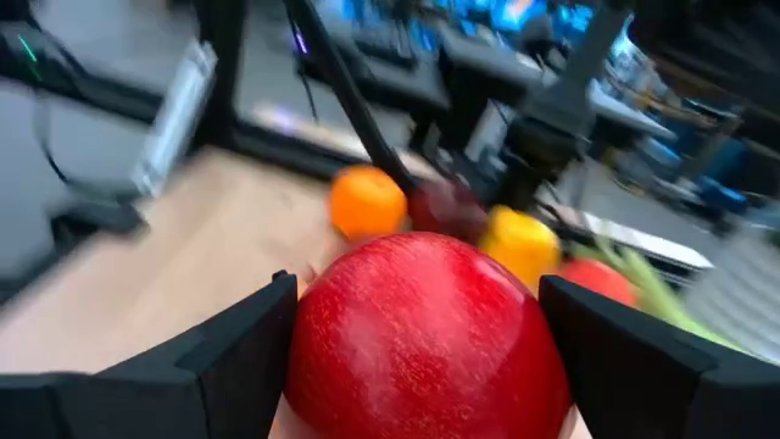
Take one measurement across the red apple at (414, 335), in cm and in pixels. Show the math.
True size ≈ 5.9 cm
Opposite edges: (294, 335), (551, 335)
Size in pixels = 551 - 294 = 257 px
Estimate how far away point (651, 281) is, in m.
0.345
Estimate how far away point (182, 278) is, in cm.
28.5
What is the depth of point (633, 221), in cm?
328.1
